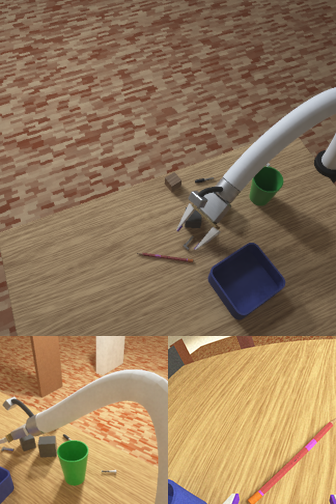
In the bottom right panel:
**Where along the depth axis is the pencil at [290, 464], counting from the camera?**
About 16.8 centimetres

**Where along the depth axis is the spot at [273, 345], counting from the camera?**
About 47.4 centimetres

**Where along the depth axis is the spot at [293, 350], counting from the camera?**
About 40.4 centimetres

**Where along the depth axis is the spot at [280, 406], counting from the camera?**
About 25.3 centimetres

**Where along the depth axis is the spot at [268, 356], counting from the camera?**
About 41.6 centimetres

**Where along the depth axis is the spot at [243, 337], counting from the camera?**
About 163.1 centimetres

